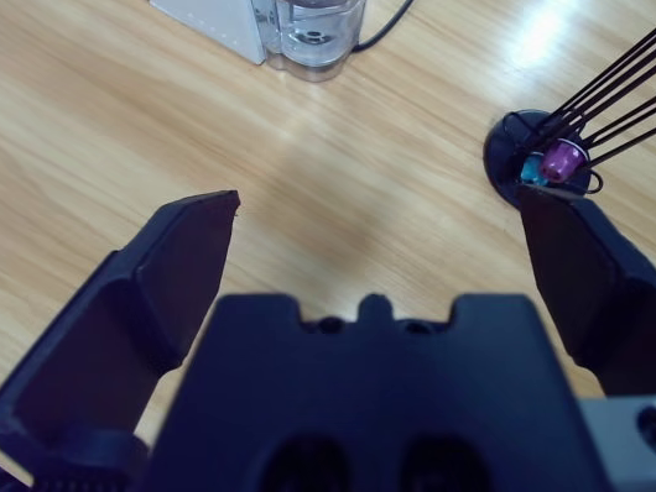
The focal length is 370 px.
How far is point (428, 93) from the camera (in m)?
0.374
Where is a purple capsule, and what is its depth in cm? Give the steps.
Location: (565, 157)
Endpoints: (550, 149), (573, 173)
Span in pixels = √((573 - 550)² + (173 - 149)²) = 33 px
Actual span ≈ 2.6 cm
Distance = focal length × actual span / span in pixels = 370 × 2.6 / 33 = 29.2 cm
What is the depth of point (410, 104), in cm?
36.8
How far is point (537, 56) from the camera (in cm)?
40.3
